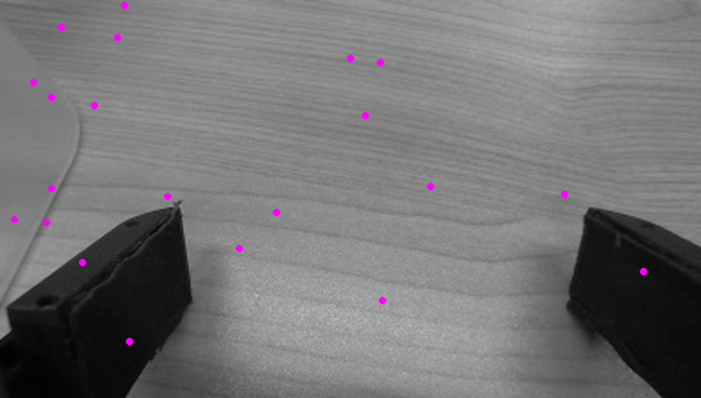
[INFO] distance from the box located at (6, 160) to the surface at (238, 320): 2.6 inches.
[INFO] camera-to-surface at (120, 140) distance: 4.4 inches.
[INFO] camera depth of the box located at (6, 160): 3.6 inches.
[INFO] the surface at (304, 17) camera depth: 5.4 inches.
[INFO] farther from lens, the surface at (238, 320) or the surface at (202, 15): The surface at (202, 15).
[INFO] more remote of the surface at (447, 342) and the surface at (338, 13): The surface at (338, 13).
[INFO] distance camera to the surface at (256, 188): 4.2 inches.
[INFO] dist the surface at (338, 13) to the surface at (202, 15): 1.9 inches.
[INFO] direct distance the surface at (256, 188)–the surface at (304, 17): 2.7 inches.
